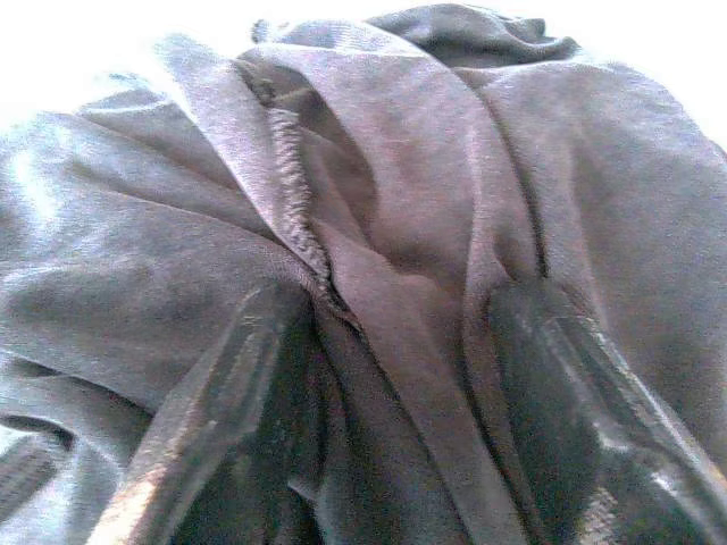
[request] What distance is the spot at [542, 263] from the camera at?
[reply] Along the camera's viewing axis, the spot at [542, 263] is 97 millimeters out.
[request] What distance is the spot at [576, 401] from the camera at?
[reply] Along the camera's viewing axis, the spot at [576, 401] is 61 millimeters out.
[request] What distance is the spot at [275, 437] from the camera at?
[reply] Along the camera's viewing axis, the spot at [275, 437] is 66 millimeters out.
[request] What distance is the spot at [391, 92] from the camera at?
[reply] Along the camera's viewing axis, the spot at [391, 92] is 114 millimeters out.
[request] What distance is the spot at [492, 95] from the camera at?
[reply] Along the camera's viewing axis, the spot at [492, 95] is 112 millimeters out.
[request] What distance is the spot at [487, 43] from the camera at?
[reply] Along the camera's viewing axis, the spot at [487, 43] is 141 millimeters out.
